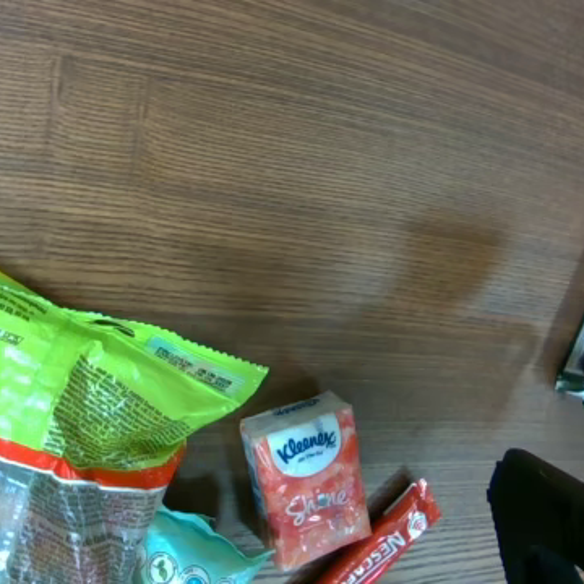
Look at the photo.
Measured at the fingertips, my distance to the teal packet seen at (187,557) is 16 cm.
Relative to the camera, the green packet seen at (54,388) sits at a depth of 18 cm.
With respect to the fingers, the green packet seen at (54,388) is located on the left.
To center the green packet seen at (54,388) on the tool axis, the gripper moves 6 cm left and 4 cm down.
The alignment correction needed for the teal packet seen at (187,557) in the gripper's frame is 2 cm left and 13 cm down.
